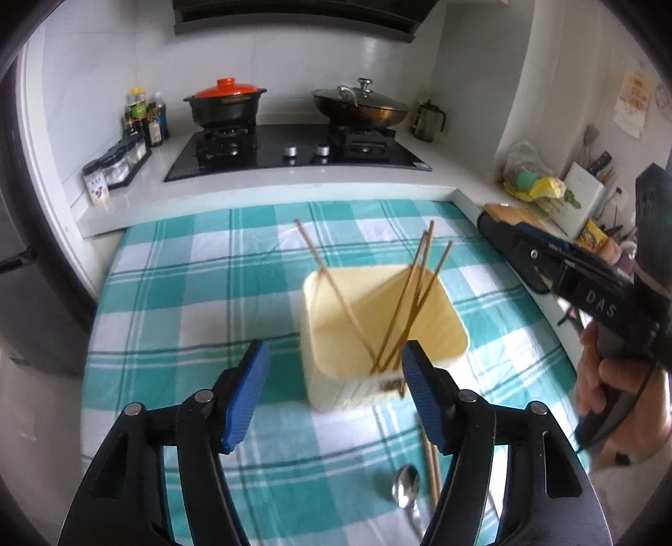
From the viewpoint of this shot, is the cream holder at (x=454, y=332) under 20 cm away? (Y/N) N
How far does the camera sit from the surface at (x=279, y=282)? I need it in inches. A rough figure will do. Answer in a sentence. Relative to the camera, the surface at (x=279, y=282) sits at a depth of 17 in.
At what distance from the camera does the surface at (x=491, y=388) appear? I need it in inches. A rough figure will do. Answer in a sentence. Seen from the camera, the surface at (x=491, y=388) lies at a depth of 13 in.
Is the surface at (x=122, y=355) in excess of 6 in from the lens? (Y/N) Y
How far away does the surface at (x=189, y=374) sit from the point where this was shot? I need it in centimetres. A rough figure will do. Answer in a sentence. From where the picture was taken, the surface at (x=189, y=374) is about 29 cm away.
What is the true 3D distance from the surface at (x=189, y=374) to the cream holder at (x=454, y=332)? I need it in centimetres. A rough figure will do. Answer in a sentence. Measured point to point, the surface at (x=189, y=374) and the cream holder at (x=454, y=332) are 34 cm apart.
